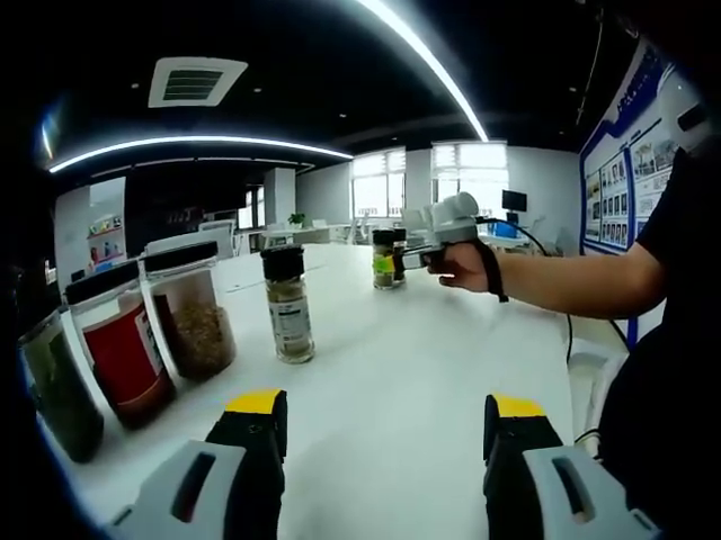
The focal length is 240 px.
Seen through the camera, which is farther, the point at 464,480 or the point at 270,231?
the point at 270,231

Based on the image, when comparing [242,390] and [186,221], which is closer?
[242,390]

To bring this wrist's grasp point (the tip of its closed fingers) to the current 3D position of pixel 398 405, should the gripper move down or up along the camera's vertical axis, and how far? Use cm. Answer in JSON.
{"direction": "down", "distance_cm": 3.5}

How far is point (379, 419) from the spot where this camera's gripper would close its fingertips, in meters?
0.045

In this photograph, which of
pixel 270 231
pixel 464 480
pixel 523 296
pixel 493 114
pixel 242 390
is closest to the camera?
pixel 464 480

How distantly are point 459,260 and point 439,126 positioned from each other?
14.268ft

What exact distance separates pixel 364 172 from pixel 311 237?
2309mm

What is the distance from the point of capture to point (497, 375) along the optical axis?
18.1cm

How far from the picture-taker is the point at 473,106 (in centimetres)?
250.4

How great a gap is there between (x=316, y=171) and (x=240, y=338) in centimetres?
672.6

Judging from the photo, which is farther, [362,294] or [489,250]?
[362,294]

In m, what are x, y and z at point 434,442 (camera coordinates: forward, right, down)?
(0.122, 0.035, 0.096)

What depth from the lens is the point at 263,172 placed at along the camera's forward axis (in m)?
5.579

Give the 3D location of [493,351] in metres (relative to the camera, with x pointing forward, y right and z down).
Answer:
(0.217, 0.119, 0.066)

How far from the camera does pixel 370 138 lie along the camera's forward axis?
4.159 meters

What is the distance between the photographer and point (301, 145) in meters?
3.932

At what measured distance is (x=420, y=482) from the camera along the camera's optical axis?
0.309ft

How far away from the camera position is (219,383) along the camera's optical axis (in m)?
0.166

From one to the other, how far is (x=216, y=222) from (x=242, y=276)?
189.5 centimetres

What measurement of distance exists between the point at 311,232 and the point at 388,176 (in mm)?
2262

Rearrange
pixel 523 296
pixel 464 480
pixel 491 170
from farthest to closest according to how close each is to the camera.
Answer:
pixel 491 170 > pixel 523 296 > pixel 464 480

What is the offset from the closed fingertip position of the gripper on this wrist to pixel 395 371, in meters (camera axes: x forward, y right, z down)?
(0.074, 0.018, 0.023)

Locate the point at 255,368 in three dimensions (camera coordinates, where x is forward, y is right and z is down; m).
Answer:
(0.195, -0.117, 0.077)

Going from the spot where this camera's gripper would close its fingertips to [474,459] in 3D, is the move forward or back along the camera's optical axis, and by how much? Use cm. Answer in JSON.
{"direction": "back", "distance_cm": 2.1}

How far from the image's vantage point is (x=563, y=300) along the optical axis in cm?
25.6

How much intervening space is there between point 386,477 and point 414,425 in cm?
4.4

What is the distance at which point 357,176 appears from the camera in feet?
17.610
